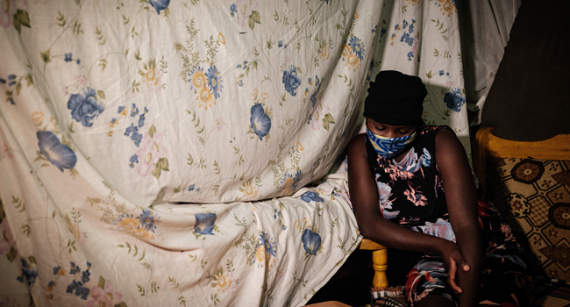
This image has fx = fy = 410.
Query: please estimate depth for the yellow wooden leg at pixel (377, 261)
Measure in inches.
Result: 58.2 inches.
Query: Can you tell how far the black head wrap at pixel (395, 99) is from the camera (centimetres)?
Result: 136.0 centimetres.
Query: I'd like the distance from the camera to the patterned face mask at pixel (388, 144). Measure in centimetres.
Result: 141.5 centimetres.
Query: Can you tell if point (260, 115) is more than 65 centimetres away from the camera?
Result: Yes.
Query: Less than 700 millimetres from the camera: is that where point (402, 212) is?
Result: No.
